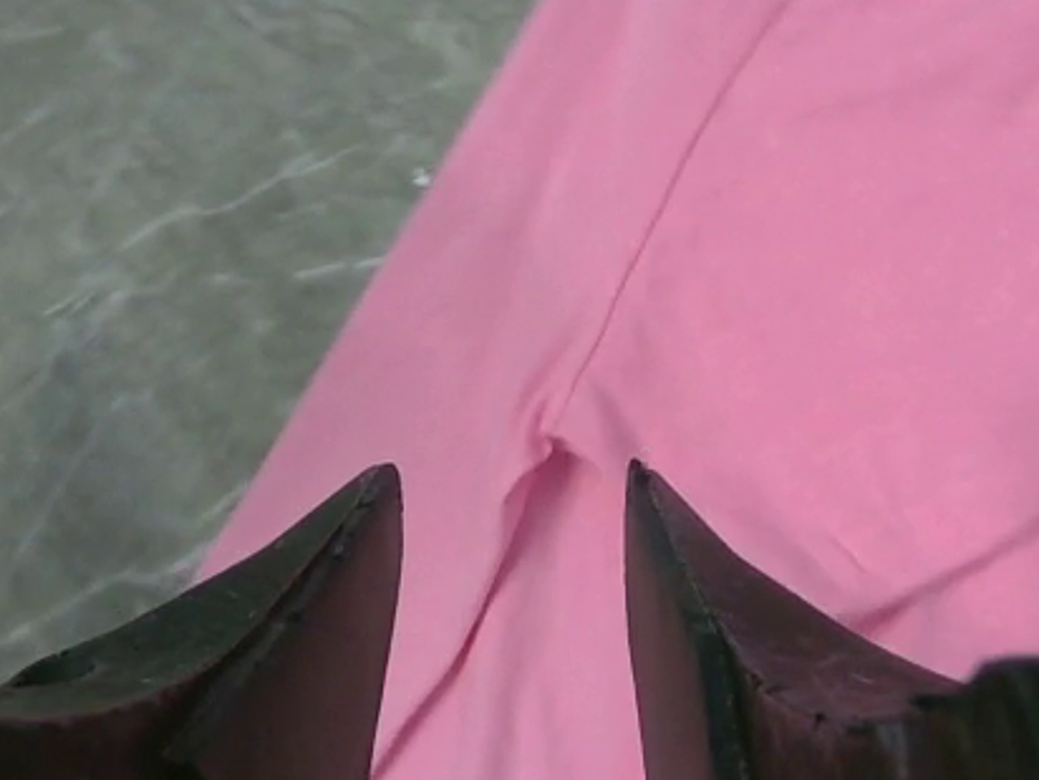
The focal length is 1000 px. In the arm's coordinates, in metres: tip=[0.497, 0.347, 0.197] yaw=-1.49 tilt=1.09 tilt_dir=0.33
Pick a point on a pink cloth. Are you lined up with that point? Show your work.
Pink cloth: at (896, 213)
Going straight down, the gripper lands at: (768, 511)
Gap right in the image ≈ 0.041 m
Gap up in the image ≈ 0.089 m
Image right, in the arm's axes = (cos(yaw), sin(yaw)) = (cos(-1.49), sin(-1.49)) = (0.081, -0.997)
Image up, in the arm's axes = (-sin(yaw), cos(yaw)) = (0.997, 0.081)
Move = gap right × image right + gap up × image up = 0.041 × (0.081, -0.997) + 0.089 × (0.997, 0.081) = (0.092, -0.034) m
Target = tip + move = (0.497, 0.347) + (0.092, -0.034) = (0.589, 0.313) m
Distance to move = √(0.092² + (-0.034)²) = 0.098 m
Lined up (within 0.02 m)? 0.098 ≥ 0.02, so no
